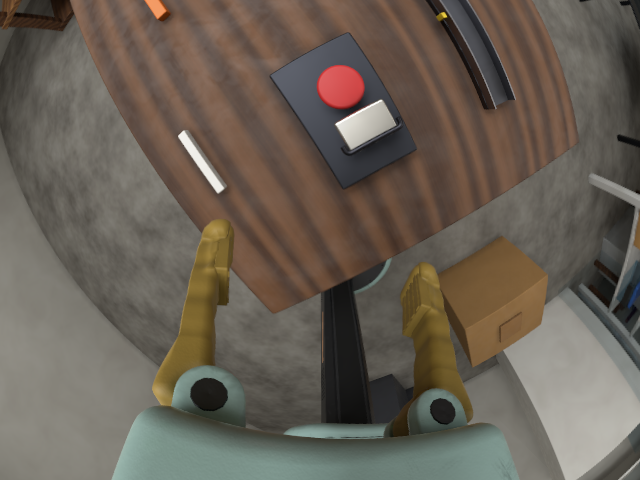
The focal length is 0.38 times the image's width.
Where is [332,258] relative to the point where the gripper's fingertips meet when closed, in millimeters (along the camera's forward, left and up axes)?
(223, -16, -15)

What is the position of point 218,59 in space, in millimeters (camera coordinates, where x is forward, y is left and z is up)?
(229, 129, 229)

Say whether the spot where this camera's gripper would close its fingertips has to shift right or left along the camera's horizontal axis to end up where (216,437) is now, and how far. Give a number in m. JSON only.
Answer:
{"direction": "left", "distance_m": 0.020}

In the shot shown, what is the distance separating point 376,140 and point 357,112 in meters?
0.035

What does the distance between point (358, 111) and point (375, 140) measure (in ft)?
0.116

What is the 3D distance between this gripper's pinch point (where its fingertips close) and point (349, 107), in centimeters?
18.7

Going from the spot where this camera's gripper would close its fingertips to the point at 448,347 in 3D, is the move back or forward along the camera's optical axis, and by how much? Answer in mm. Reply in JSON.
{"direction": "back", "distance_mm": 55}

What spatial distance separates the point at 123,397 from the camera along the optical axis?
1.252 meters

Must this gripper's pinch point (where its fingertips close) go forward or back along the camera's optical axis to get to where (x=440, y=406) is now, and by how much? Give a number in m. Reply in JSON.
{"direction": "back", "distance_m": 0.082}

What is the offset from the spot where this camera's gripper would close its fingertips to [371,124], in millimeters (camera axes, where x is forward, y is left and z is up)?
(93, -51, 133)

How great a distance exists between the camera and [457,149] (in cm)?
28.2

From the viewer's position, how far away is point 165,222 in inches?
43.50

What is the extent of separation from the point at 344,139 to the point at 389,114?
2.19 inches

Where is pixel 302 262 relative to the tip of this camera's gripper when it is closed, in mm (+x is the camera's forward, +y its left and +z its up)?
(227, 28, -21)

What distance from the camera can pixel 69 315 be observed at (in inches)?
45.63

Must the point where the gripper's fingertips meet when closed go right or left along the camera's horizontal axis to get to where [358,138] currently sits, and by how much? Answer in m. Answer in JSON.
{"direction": "right", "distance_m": 0.038}

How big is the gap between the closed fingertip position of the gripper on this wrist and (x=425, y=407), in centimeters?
9.4

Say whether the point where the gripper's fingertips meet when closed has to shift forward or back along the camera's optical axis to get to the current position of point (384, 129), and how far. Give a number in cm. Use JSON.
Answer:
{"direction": "forward", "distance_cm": 9.5}

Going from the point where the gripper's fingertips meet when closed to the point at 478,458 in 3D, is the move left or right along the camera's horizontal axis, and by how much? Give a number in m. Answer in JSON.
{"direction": "right", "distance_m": 0.032}

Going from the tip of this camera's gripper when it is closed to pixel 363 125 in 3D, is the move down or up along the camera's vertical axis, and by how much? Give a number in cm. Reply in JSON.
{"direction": "up", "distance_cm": 13.1}
